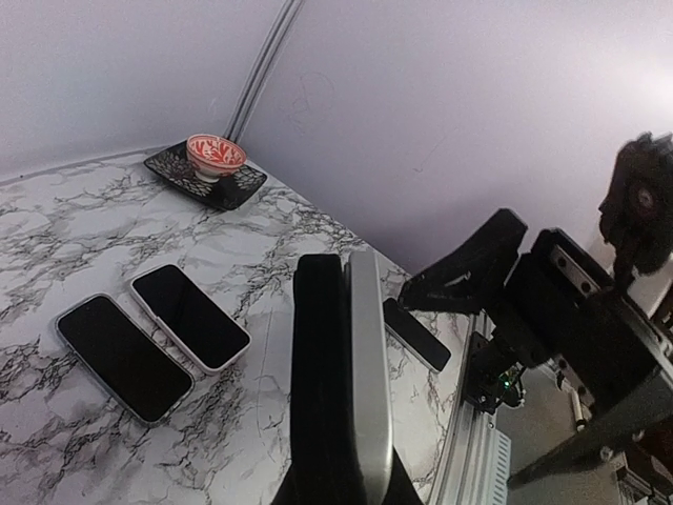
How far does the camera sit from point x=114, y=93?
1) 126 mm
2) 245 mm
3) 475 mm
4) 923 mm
3
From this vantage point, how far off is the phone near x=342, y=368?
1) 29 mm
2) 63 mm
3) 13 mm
2
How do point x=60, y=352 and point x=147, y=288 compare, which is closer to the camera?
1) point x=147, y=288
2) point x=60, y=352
2
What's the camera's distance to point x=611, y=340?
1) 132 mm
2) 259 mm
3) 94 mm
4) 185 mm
1
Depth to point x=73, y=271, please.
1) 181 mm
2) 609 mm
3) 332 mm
3
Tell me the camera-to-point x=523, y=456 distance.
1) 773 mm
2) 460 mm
2
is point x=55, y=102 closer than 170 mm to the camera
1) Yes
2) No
2
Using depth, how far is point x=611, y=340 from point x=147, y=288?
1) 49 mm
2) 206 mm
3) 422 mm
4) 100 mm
3
